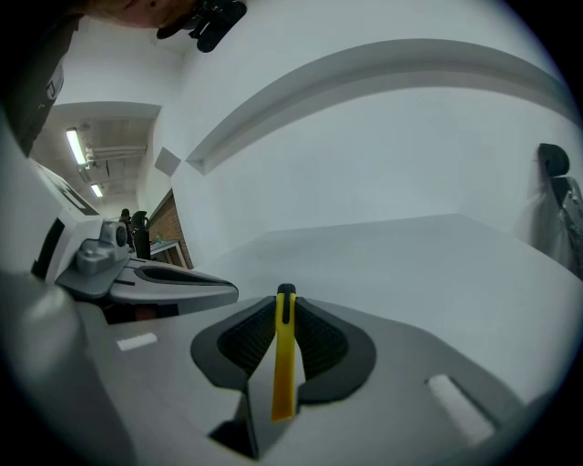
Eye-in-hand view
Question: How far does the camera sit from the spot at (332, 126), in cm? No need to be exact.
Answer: 50

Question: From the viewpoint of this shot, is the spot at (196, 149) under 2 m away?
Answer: yep

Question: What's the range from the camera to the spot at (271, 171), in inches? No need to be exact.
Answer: 28

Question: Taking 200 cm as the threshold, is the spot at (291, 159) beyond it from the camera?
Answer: nope

